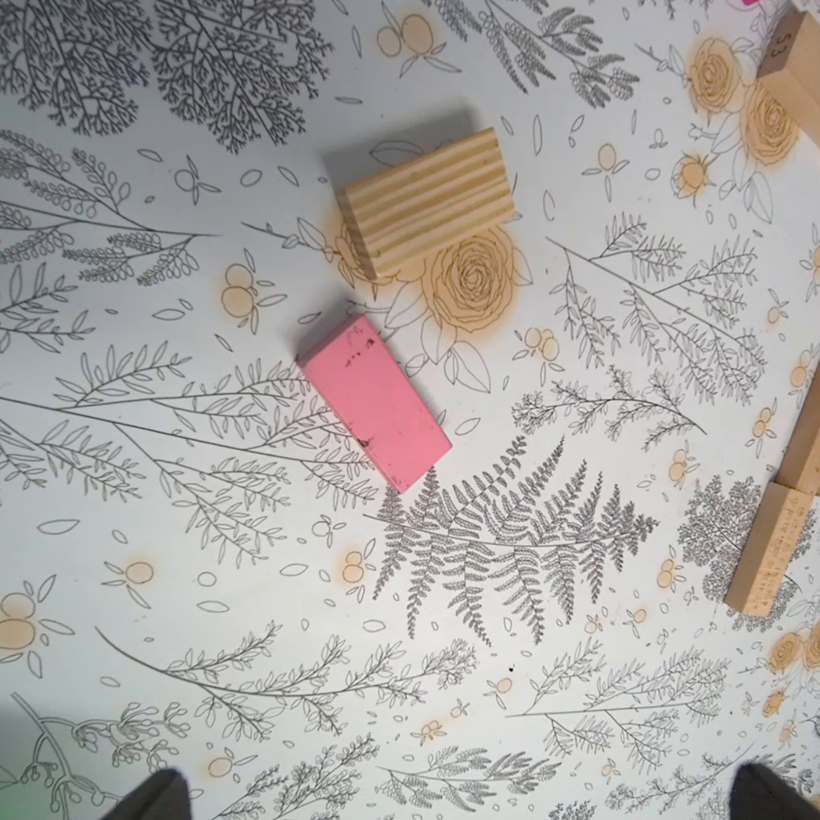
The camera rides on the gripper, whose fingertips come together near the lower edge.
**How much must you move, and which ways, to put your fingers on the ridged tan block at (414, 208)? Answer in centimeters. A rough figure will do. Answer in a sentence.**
In gripper coordinates, the offset from the fingertips to the ridged tan block at (414, 208) is 1 cm left, 8 cm up and 15 cm forward.

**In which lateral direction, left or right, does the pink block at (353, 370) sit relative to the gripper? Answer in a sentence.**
Horizontally, the pink block at (353, 370) is offset from the gripper to the left.

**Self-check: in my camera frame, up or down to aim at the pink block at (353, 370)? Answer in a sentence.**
Going by the hand-eye camera, the hand must shift toward the pink block at (353, 370) up.

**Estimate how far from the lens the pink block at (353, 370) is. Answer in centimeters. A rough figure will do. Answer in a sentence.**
Looking through the camera, the pink block at (353, 370) is about 20 cm away.

